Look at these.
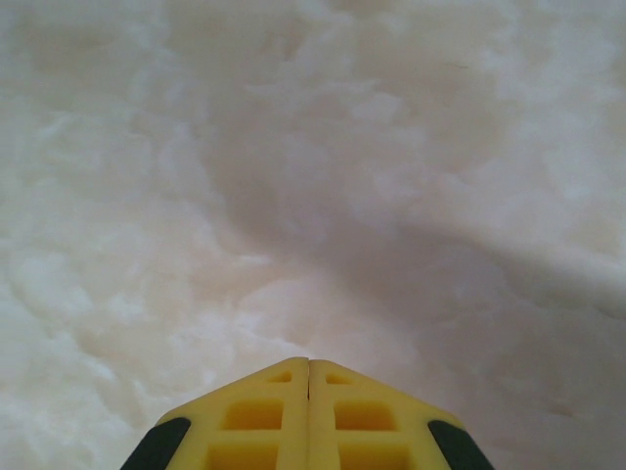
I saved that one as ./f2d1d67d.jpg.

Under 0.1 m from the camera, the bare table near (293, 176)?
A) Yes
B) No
B
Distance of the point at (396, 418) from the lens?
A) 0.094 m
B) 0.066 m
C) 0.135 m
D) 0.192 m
B
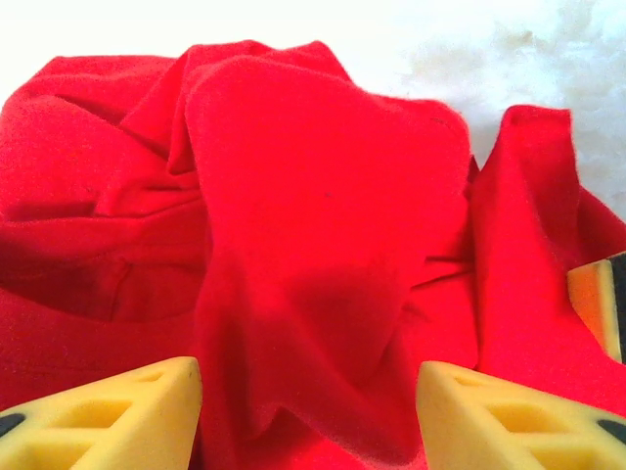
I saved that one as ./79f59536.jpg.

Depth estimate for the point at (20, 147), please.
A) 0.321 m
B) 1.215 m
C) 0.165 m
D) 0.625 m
C
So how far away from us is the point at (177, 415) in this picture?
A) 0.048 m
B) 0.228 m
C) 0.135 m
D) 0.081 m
D
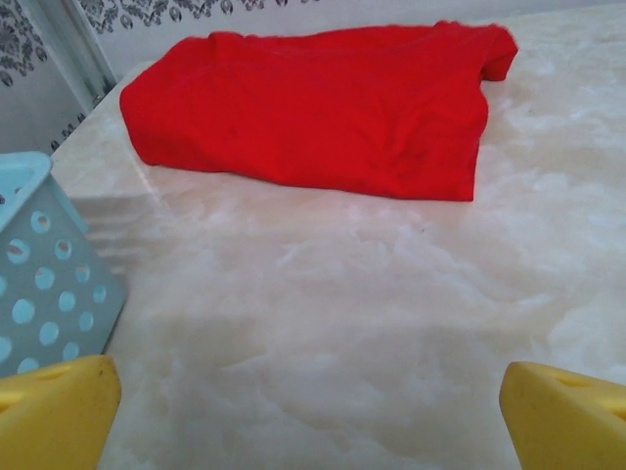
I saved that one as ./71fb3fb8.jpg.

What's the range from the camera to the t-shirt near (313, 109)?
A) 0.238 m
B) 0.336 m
A
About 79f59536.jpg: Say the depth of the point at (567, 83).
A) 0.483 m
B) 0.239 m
B
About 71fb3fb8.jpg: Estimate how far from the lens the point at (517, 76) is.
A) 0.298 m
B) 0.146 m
A
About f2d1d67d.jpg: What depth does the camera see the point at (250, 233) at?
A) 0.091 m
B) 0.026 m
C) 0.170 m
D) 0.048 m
C
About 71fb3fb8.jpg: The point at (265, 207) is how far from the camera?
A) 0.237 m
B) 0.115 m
A
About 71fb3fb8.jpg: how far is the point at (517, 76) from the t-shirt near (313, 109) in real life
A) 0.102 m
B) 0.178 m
B
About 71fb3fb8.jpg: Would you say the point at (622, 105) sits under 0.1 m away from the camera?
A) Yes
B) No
B
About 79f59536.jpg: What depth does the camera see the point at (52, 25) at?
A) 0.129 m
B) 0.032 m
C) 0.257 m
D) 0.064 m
C
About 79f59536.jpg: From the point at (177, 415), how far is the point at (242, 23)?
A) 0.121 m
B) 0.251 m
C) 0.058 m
B
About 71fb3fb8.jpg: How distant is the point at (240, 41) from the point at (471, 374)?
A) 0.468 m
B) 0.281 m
B
